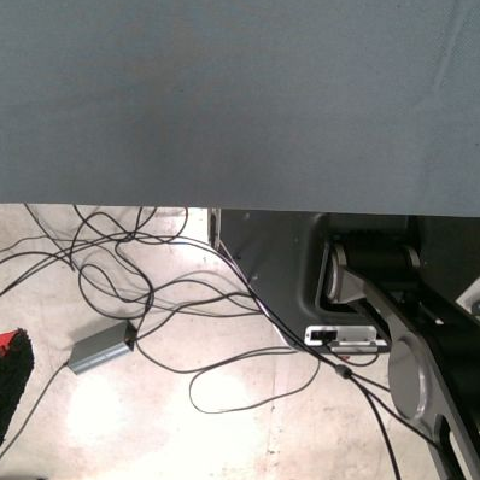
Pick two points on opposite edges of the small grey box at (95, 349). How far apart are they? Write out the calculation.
Physical size ≈ 21.5 cm
Opposite edges: (69, 361), (135, 332)
Size in the image = √((135 − 69)² + (361 − 332)²) = 72 px
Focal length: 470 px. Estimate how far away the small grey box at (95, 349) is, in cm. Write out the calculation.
Distance from the camera = focal length × physical size / size in the image = 470 × 21.5 / 72 = 140.3 cm
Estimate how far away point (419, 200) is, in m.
0.27
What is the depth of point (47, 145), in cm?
23.9
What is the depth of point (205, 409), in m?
1.70
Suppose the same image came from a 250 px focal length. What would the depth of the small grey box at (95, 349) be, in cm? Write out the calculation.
Distance from the camera = focal length × physical size / size in the image = 250 × 21.5 / 72 = 74.7 cm
